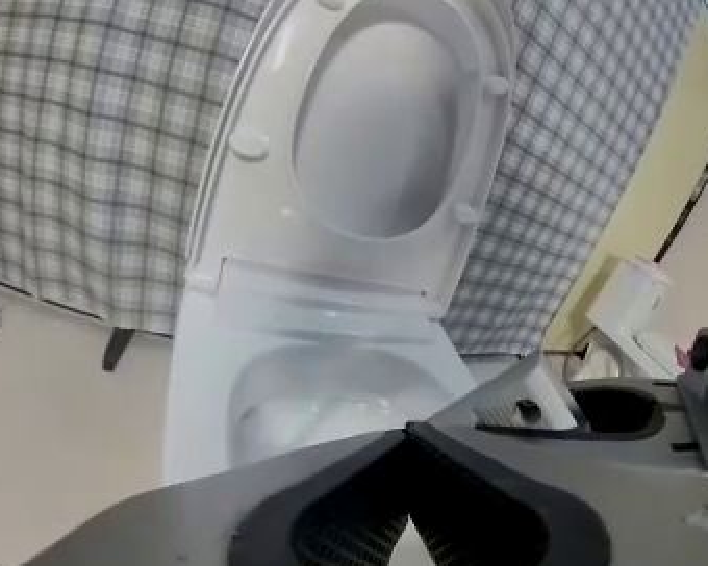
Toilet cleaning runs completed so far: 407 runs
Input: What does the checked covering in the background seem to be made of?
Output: It seems to be made of fabric.
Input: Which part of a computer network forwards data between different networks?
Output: A router
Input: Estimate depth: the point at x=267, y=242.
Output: 37.3cm
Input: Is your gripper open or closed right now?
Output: Closed, or nearly so
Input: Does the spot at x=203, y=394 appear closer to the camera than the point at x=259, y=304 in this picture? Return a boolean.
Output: true
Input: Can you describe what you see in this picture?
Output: A white toilet with its lid and seat raised stands in front of grey checked cloth, with my dark gripper fingers in the foreground.
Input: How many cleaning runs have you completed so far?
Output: I have completed 407 cleaning runs so far.
